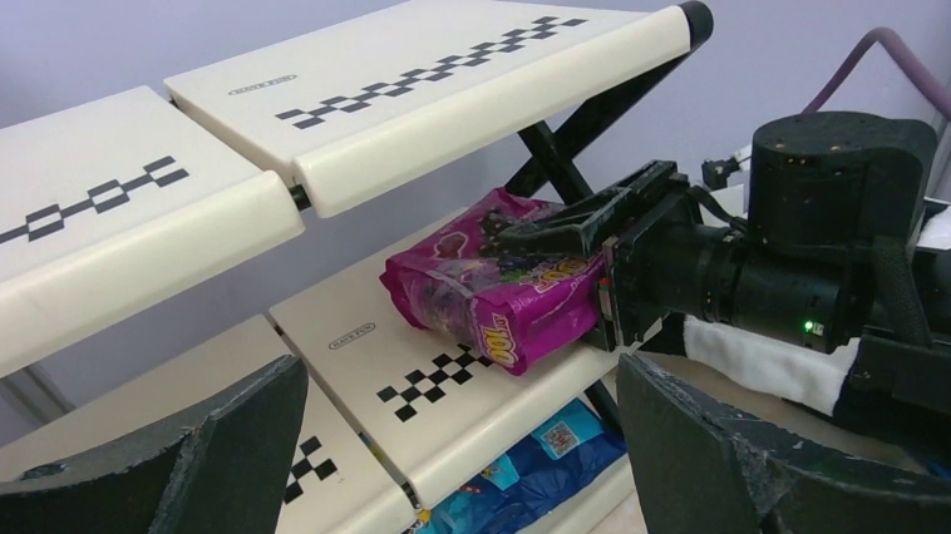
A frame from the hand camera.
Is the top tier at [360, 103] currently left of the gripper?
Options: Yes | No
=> Yes
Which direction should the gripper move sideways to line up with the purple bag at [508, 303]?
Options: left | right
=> right
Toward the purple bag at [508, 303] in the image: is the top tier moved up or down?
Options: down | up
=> down
